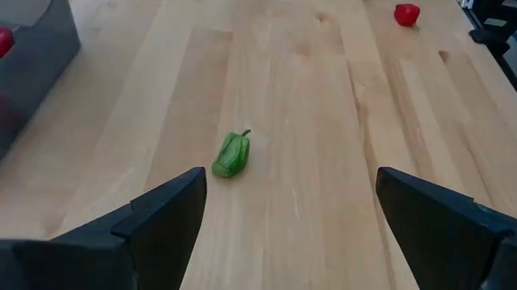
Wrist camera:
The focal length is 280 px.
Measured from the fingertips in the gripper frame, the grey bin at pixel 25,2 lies 0.239m to the left, 0.084m up and 0.196m forward.
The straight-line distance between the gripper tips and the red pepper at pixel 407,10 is 0.404m.
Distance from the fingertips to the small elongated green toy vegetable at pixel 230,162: 0.115m.
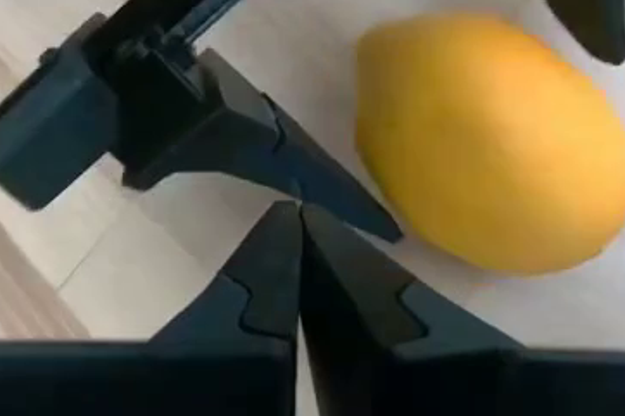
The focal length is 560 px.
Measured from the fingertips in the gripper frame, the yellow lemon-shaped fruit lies 0.046m to the right, 0.006m up and 0.021m forward.
